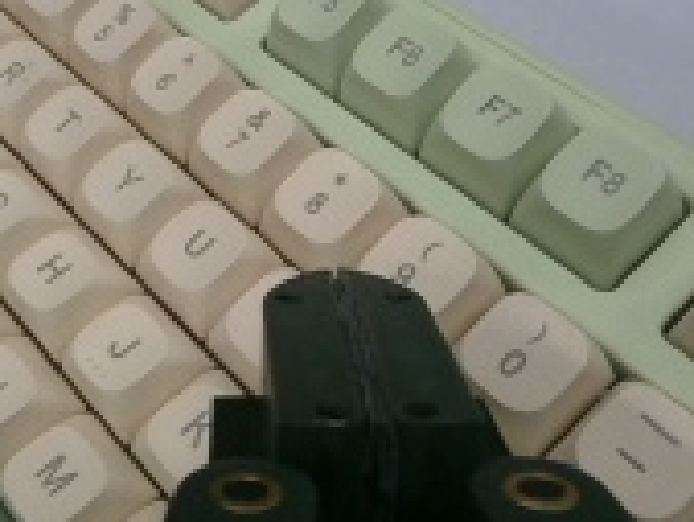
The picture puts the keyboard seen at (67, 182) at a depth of 15.0 centimeters.
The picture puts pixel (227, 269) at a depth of 13.4 centimeters.
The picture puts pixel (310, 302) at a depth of 9.9 centimeters.
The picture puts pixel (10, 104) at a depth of 15.9 centimeters.
